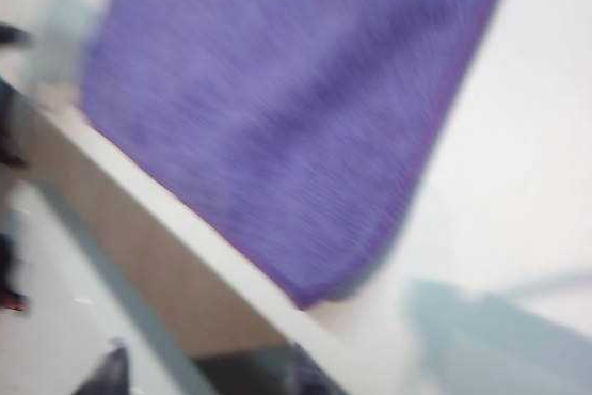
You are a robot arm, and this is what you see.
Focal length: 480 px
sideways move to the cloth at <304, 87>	2.7 cm right
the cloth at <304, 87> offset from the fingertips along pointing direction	13.3 cm
